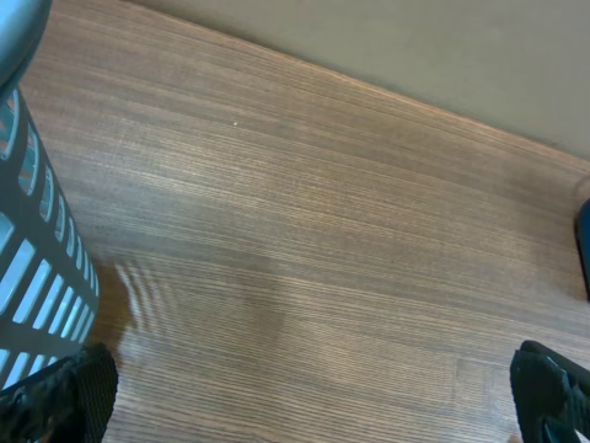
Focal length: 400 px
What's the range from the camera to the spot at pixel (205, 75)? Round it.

Approx. 42 cm

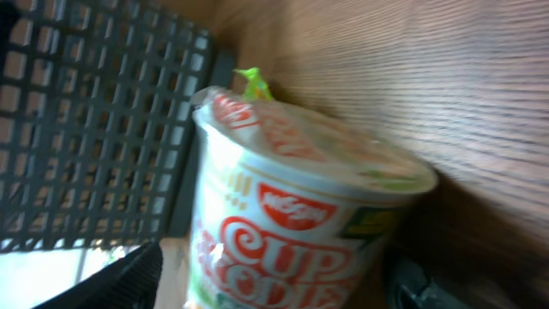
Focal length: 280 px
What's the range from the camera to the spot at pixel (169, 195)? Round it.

Approx. 41 cm

